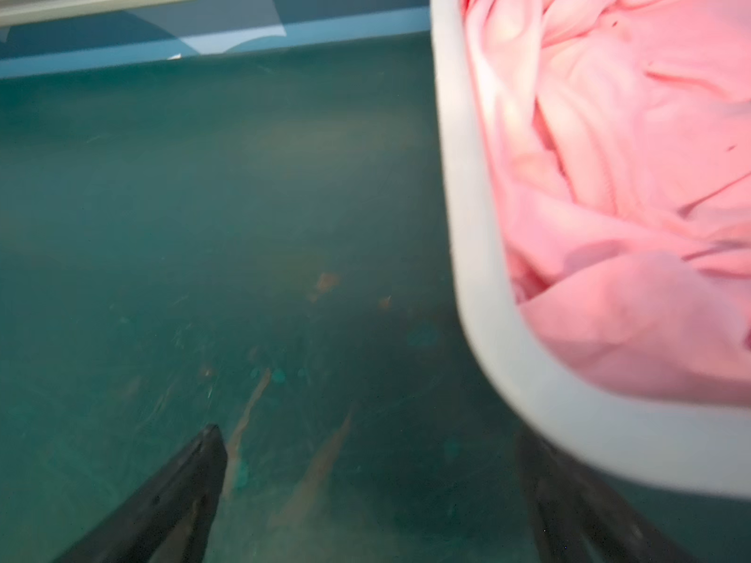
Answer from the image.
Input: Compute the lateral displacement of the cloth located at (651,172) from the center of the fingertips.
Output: Right by 13.2 cm
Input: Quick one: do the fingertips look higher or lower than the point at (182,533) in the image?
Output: Higher
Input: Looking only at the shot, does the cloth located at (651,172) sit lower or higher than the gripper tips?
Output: Higher
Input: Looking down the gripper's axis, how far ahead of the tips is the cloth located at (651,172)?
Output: Roughly 8.1 cm
